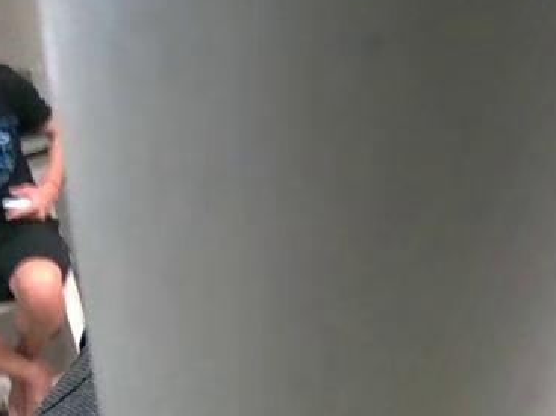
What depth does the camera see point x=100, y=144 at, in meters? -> 0.047 meters.
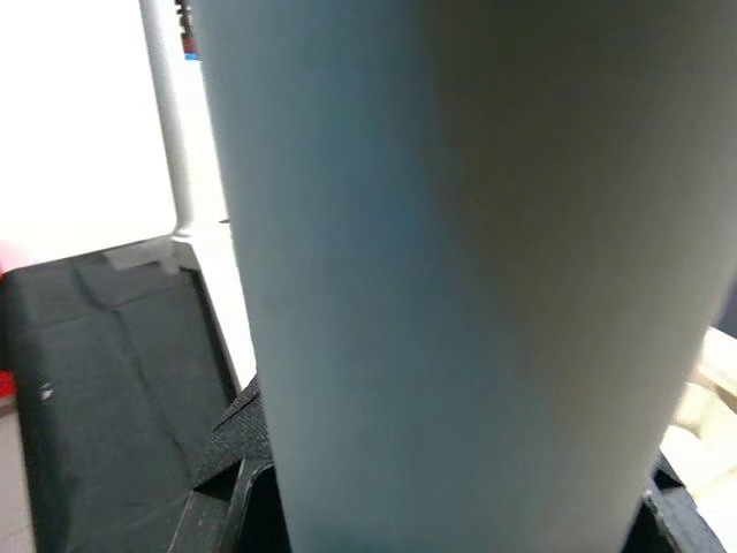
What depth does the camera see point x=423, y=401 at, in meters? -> 0.052 meters.
